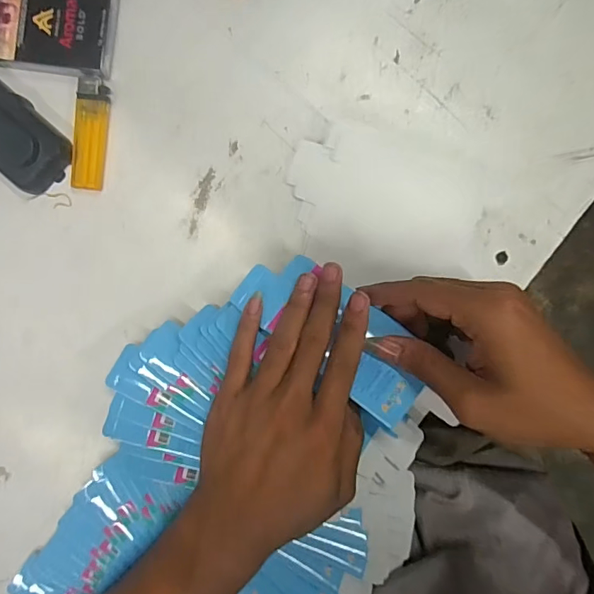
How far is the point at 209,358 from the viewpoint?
0.31 meters

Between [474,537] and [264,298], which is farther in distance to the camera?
[474,537]

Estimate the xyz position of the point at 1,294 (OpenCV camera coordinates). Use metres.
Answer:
(-0.231, -0.002, 0.330)

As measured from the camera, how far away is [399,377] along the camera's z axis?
29.6cm

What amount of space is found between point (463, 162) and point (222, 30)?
202mm

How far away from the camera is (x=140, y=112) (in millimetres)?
318

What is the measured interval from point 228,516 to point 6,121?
0.30 meters

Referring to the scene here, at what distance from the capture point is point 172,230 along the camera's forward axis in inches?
13.06

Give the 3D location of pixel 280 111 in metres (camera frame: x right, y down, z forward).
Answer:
(-0.013, -0.139, 0.329)

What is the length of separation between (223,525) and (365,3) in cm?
36.5

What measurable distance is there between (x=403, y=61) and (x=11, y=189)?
305mm

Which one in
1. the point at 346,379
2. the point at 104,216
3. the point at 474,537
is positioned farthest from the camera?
the point at 474,537

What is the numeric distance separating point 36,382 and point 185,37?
28.7 cm

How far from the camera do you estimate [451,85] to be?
1.095 ft

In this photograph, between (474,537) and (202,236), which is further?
(474,537)

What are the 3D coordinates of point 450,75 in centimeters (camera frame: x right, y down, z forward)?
(11.1, -16.3, 33.3)

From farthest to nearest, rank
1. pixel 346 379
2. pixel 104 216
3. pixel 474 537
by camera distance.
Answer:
1. pixel 474 537
2. pixel 104 216
3. pixel 346 379

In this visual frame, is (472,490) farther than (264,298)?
Yes

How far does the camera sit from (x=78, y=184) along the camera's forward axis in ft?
1.04

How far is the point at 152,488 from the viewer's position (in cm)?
32.0

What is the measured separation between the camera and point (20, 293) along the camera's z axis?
33.0cm

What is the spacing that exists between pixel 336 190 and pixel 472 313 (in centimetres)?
13.1

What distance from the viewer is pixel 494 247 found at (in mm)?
349
